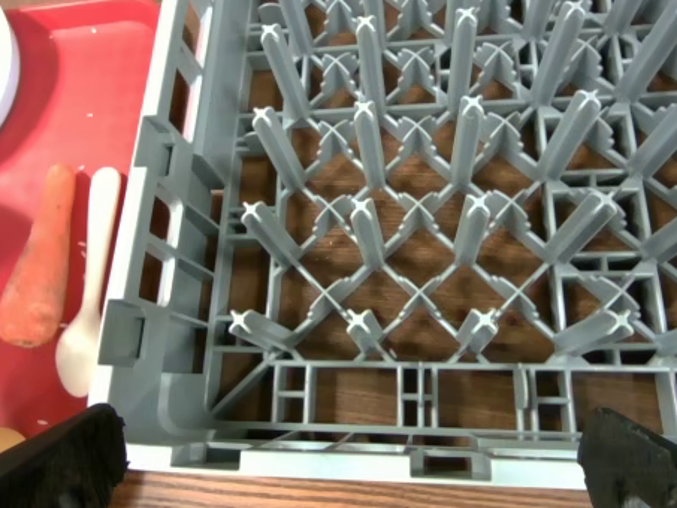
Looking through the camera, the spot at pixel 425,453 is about 0.199 m away.
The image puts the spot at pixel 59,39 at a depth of 0.409 m.
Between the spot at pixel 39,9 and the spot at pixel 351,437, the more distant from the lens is the spot at pixel 39,9.
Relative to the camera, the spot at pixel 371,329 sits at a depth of 0.218 m.
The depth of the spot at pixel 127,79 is 0.384 m.
